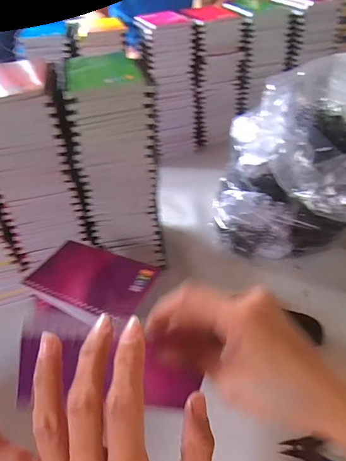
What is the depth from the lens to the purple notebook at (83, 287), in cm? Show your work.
Edge pixels: (40, 264), (133, 313)
True size across the line of sight ≈ 11.1 cm
Size in the image = √((133 − 40)² + (313 − 264)²) = 105 px
Focal length ≈ 360 px
Depth = focal length × true size / size in the image = 360 × 11.1 / 105 = 38.1 cm
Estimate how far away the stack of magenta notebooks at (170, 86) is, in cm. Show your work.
Edge pixels: (163, 11), (187, 156)
True size across the line of sight ≈ 30.8 cm
Size in the image = √((187 − 163)² + (156 − 11)²) = 147 px
Depth = focal length × true size / size in the image = 360 × 30.8 / 147 = 75.4 cm
